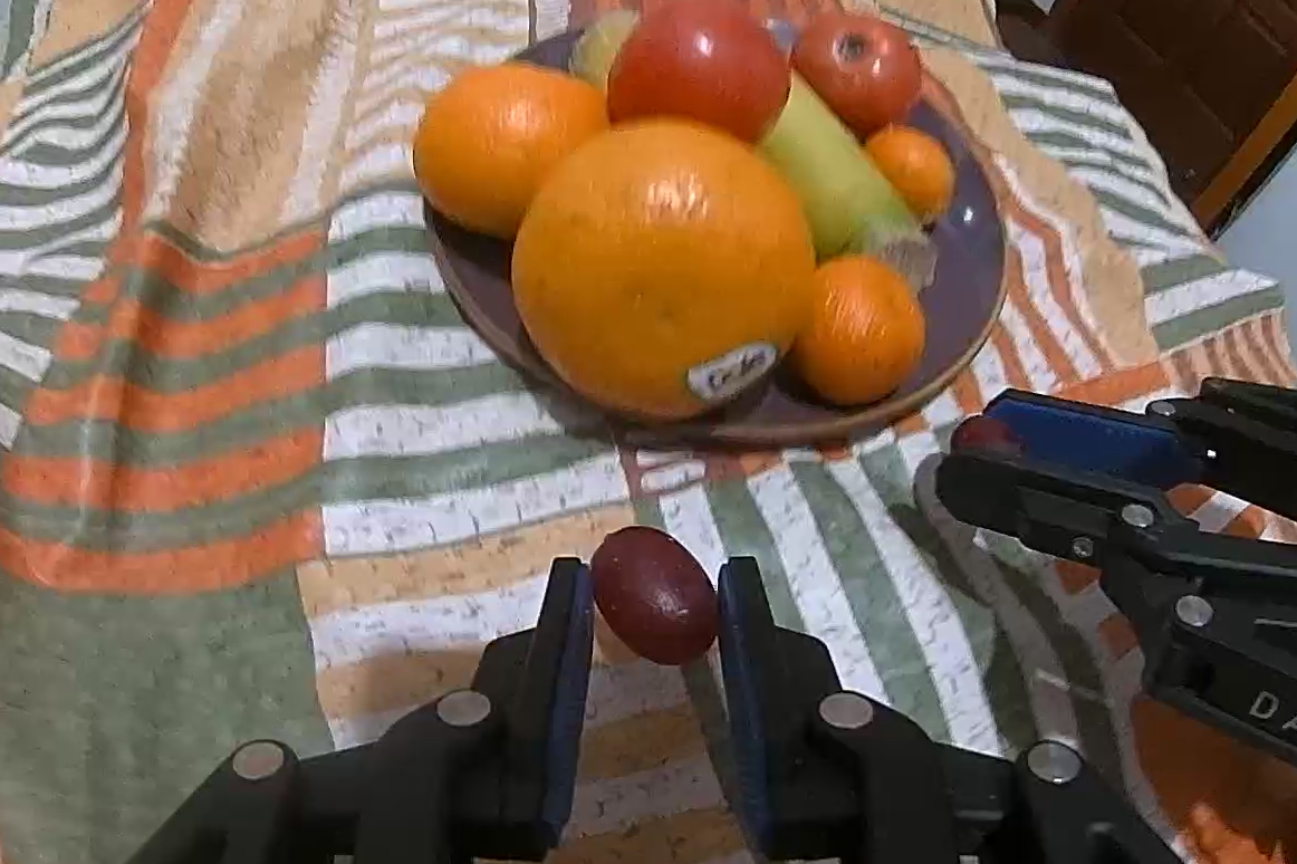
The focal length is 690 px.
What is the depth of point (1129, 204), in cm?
26.2
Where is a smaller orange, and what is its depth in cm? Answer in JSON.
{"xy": [858, 347], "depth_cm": 15.9}
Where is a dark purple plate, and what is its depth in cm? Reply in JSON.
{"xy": [964, 297], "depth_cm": 19.7}
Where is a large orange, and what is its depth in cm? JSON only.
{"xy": [660, 251], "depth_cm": 12.8}
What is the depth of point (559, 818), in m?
0.070
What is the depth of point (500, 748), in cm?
7.4
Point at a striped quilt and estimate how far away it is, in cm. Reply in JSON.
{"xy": [145, 458], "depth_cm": 15.4}
